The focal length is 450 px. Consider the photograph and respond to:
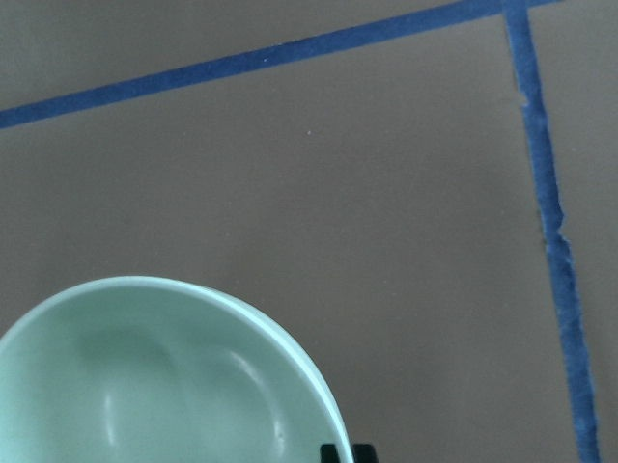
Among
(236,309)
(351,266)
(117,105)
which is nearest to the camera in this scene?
(236,309)

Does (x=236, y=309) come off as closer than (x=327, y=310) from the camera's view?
Yes

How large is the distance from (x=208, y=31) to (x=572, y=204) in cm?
18.8

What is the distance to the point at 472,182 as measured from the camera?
0.649ft

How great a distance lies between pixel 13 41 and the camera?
0.802 ft

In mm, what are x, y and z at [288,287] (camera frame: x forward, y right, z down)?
(214, -11, 28)

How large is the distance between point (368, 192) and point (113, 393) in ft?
0.47

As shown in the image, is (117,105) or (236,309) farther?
(117,105)

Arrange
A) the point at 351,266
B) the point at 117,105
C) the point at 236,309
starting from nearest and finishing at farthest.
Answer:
the point at 236,309, the point at 351,266, the point at 117,105

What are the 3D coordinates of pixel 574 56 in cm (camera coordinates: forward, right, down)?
(19.0, 11.3, -7.4)

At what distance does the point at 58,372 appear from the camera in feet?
0.61

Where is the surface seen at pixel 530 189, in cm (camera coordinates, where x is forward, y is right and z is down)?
(19.3, 9.5, -1.8)

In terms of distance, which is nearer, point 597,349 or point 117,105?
point 597,349

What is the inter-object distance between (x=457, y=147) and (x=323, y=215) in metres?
0.07

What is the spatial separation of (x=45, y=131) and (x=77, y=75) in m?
0.04

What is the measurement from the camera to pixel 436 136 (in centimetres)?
20.1

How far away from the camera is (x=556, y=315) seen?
191 mm

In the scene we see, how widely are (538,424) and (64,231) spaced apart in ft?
0.81

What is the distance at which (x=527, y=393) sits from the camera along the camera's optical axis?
0.633ft

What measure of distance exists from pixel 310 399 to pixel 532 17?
0.19m

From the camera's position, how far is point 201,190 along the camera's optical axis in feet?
0.73

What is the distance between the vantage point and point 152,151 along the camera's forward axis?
8.97 inches

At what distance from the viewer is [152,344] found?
189mm
